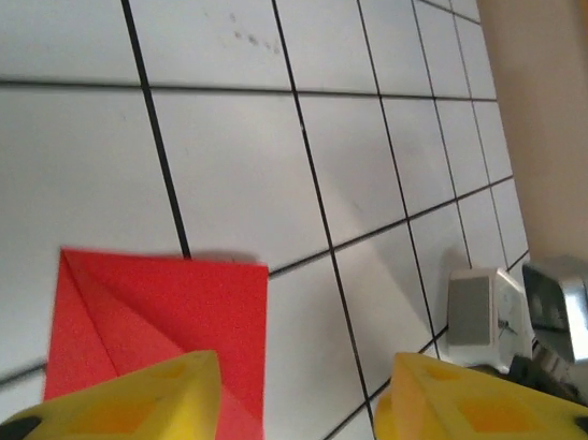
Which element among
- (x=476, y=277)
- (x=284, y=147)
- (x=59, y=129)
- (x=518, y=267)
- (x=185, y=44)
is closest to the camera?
(x=59, y=129)

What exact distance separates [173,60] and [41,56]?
0.058 metres

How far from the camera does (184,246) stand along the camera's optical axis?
0.631 ft

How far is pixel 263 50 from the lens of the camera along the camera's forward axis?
0.247m

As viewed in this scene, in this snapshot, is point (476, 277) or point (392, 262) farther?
point (476, 277)

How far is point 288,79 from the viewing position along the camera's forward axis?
259 millimetres

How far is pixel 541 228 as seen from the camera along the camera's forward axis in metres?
0.586

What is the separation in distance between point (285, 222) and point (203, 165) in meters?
0.059

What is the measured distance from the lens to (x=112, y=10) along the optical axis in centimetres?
18.3

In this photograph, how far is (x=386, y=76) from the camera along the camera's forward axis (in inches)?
13.66

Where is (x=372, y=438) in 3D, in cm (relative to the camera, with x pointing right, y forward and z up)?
(5.0, 27.0, -14.0)

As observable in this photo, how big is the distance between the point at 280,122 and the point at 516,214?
419 mm

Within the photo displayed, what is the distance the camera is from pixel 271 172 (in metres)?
0.238

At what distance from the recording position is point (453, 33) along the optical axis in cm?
46.9

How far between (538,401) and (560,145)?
59.5 centimetres

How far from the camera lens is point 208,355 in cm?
8.7

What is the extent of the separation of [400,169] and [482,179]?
179 millimetres

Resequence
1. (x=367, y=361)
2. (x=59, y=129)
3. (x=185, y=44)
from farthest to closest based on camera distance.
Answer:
1. (x=367, y=361)
2. (x=185, y=44)
3. (x=59, y=129)

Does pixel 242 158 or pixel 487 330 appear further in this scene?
pixel 487 330

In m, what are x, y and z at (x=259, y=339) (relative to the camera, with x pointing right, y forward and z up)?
(-0.017, 0.216, -0.061)

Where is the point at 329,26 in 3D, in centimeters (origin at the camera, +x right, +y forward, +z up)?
(2.5, 29.8, 13.7)

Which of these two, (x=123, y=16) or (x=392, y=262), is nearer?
(x=123, y=16)

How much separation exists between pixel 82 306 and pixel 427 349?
26.4 cm
